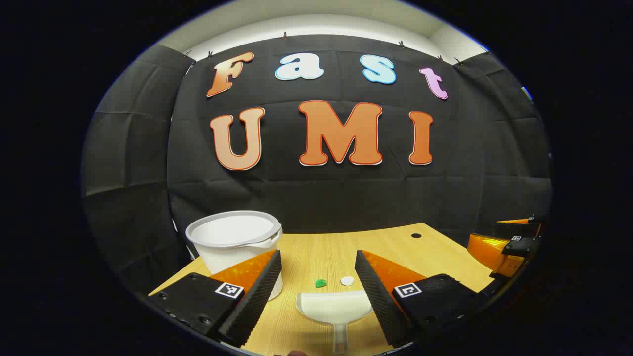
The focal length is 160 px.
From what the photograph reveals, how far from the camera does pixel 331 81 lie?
2.102ft

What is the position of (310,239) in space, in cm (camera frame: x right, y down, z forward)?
(-2.5, 30.9, 66.9)

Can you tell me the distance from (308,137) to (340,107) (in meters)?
0.229

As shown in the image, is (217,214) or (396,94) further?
(396,94)

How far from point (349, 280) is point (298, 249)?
27.5cm

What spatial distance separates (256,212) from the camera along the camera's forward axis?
1.295ft

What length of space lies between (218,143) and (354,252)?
0.819m

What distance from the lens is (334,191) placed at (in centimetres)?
67.3

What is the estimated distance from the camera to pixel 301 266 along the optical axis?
0.459 m

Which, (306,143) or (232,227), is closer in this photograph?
(232,227)

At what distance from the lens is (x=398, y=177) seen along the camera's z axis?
0.673m

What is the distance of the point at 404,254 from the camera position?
458 millimetres

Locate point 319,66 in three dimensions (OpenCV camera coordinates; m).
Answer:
(0.016, -0.698, 0.636)

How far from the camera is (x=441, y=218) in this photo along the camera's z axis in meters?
0.683

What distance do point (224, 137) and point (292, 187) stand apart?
0.433 meters

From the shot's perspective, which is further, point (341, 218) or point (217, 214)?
point (341, 218)

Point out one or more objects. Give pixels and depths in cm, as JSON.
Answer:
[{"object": "green scrap", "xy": [320, 283], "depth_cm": 35.0}, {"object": "white scrap", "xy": [348, 281], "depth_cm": 35.2}]

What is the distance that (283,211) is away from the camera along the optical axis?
67.3cm
